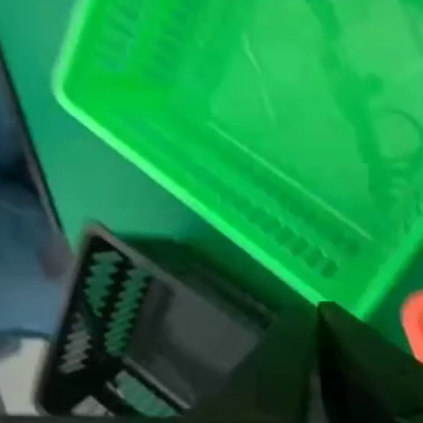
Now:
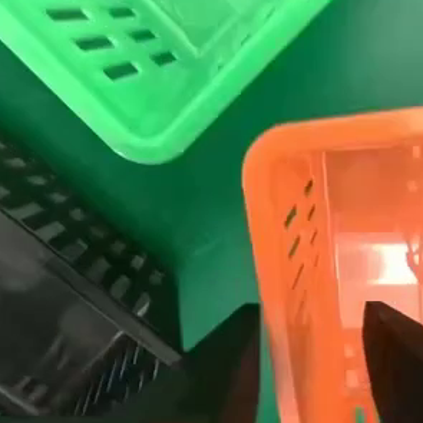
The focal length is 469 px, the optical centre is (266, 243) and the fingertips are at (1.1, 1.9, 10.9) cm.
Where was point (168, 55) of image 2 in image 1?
[354, 245]
